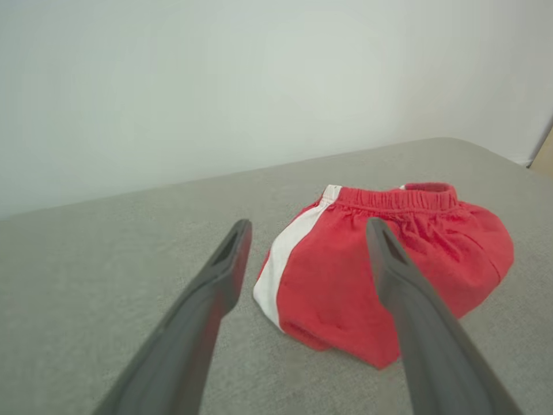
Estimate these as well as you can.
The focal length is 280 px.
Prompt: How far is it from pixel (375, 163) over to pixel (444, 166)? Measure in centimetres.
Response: approximately 12.5 cm

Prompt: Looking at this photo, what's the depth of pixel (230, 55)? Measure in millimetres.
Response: approximately 505 mm

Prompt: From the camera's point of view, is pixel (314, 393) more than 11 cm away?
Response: yes

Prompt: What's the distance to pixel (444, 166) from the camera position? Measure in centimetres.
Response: approximately 46.7 cm

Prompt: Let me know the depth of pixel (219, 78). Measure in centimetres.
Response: approximately 51.8 cm

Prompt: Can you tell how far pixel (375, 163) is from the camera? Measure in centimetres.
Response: approximately 47.5 cm

